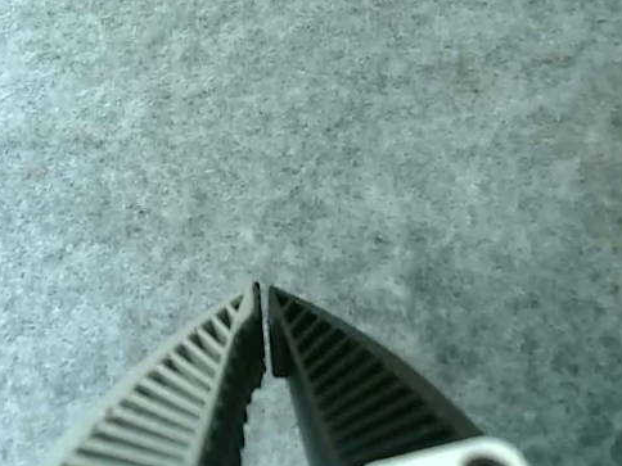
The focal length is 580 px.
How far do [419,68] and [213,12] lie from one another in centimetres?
7.5

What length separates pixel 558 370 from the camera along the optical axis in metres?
0.146

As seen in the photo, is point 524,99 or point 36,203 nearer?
point 524,99

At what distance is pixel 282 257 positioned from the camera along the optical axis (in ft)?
0.553

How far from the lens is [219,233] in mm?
175

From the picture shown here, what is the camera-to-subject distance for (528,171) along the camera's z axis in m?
0.163

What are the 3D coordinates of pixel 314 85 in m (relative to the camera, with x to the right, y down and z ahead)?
(0.001, -0.047, 0.184)

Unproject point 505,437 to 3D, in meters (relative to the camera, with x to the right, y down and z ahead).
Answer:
(0.048, 0.050, 0.143)

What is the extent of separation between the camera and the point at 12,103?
20.4cm

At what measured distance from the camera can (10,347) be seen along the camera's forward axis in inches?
6.93

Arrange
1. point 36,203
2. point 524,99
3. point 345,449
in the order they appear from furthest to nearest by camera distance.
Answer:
1. point 36,203
2. point 524,99
3. point 345,449

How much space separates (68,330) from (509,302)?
0.415 feet

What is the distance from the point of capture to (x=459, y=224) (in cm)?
16.2

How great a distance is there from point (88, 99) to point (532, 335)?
0.523 ft

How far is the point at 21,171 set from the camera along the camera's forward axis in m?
0.195

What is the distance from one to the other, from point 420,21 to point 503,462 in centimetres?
14.6

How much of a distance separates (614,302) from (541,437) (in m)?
0.039

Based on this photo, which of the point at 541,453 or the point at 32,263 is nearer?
the point at 541,453

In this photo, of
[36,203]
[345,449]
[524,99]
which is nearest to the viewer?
[345,449]

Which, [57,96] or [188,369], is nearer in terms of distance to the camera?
[188,369]

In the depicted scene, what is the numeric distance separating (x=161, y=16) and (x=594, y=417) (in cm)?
18.3

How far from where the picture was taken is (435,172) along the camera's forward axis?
0.550ft

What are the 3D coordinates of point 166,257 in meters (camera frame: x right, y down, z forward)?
(-0.044, 0.007, 0.176)
